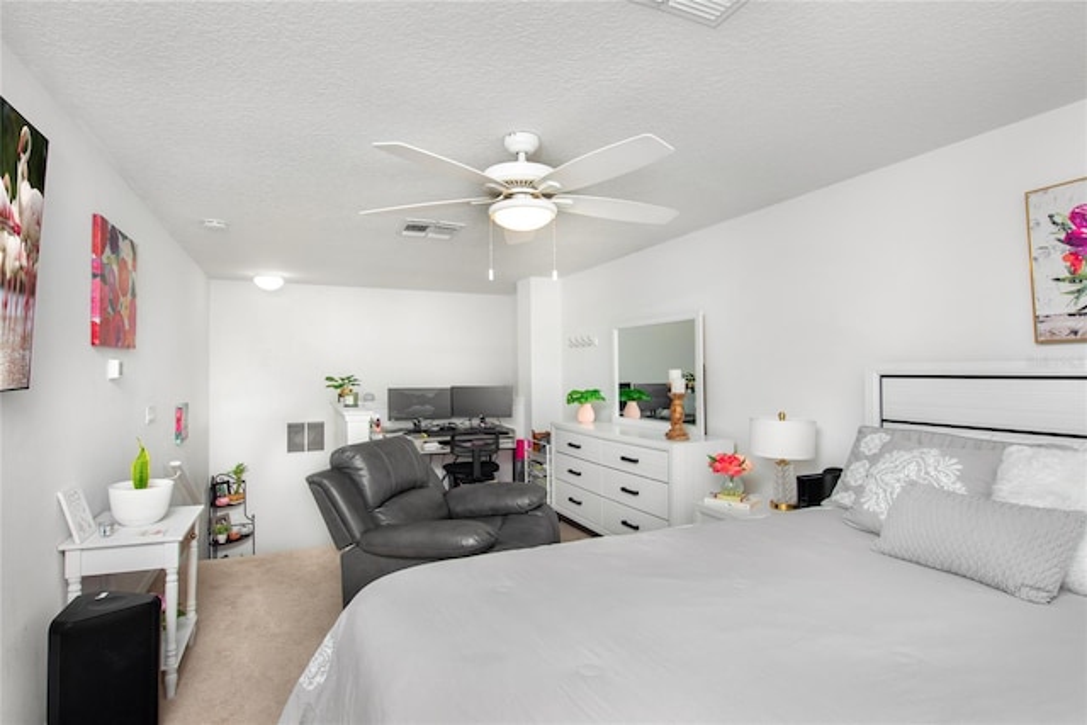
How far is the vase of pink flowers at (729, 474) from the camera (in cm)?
337.7
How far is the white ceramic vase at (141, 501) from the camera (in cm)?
239.5
